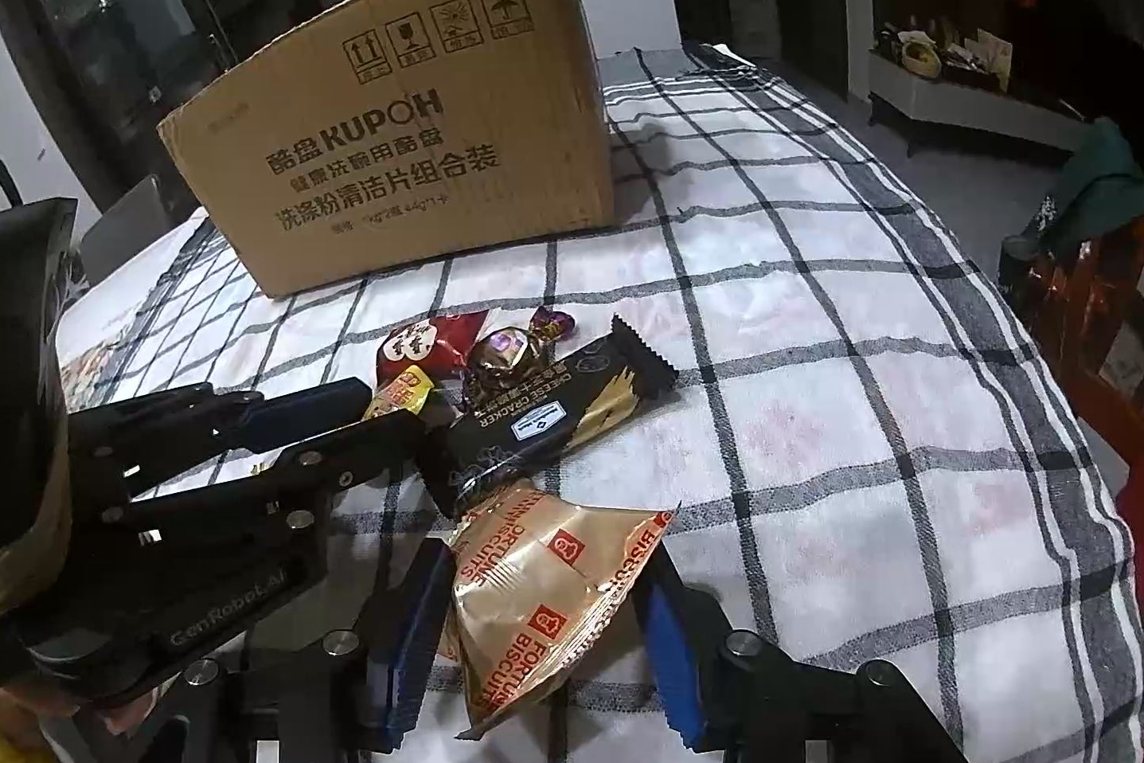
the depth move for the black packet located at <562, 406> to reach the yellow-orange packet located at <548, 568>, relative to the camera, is closer
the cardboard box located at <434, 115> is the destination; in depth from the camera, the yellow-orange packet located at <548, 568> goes farther
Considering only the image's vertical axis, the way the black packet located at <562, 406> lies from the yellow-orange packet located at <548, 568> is up.
